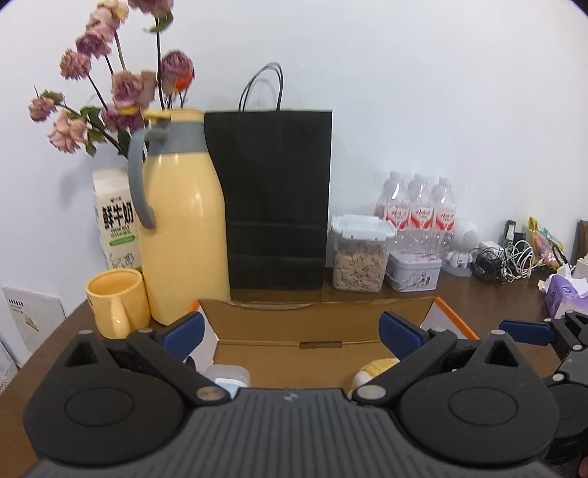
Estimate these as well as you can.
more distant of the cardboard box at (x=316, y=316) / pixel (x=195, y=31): pixel (x=195, y=31)
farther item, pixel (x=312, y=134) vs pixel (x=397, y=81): pixel (x=397, y=81)
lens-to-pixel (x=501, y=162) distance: 56.2 cm
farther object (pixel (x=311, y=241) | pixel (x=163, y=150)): pixel (x=311, y=241)
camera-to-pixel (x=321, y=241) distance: 49.3 cm
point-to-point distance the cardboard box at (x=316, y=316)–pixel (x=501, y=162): 66.2 cm
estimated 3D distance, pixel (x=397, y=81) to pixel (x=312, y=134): 28.1 cm
